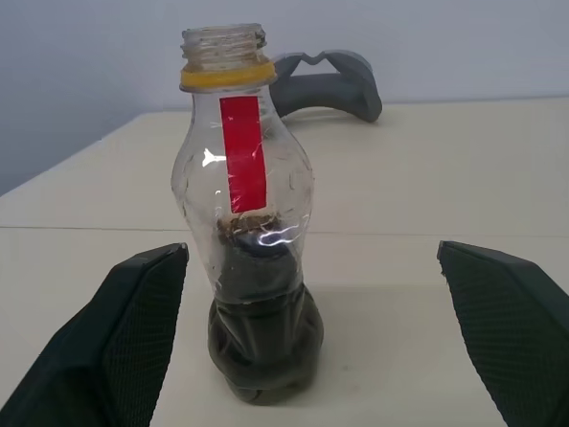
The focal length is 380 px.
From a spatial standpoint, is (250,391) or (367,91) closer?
(250,391)

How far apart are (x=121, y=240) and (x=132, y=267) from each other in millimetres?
264

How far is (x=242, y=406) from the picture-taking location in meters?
0.179

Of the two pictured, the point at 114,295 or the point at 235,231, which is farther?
the point at 235,231

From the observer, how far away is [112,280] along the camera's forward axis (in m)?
0.073

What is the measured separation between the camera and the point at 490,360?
0.078m

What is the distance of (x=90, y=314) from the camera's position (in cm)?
6.4

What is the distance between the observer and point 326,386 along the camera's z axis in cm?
18.6

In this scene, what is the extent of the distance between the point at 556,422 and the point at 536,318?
17 mm

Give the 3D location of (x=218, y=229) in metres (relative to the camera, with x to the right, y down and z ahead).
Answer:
(-0.023, 0.006, 0.135)

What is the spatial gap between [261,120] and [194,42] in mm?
31

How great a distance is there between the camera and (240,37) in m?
0.116

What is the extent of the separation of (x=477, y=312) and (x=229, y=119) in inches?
3.48

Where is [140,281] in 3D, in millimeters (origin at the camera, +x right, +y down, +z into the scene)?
(-28, 13, 73)

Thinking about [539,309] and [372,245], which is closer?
[539,309]

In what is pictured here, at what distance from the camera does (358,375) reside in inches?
7.38

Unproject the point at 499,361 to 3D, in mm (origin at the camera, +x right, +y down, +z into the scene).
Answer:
(43, 30, 75)

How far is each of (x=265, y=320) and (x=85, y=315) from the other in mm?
97

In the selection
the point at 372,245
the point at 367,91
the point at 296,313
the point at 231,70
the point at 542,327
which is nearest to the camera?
the point at 542,327

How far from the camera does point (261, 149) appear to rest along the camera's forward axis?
12.5 centimetres

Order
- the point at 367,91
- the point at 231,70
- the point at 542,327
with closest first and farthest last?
the point at 542,327 → the point at 231,70 → the point at 367,91

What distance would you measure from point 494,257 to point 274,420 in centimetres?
13.6

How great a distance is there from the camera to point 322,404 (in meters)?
0.178
